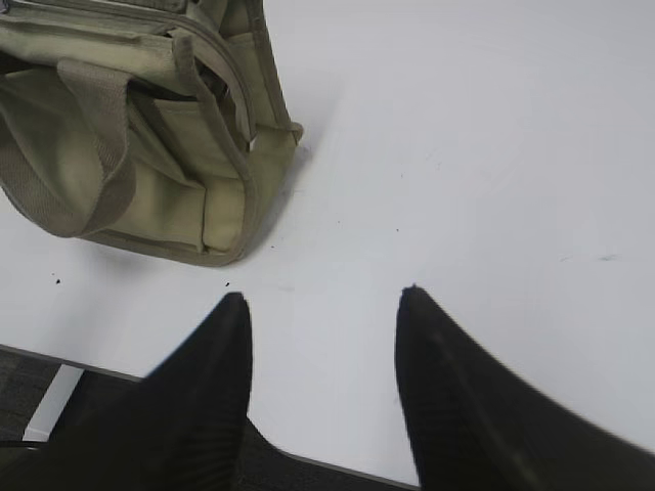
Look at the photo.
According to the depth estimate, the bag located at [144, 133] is 12 in from the camera.
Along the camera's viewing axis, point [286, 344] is 14 in out.
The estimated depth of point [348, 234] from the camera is 16 in.
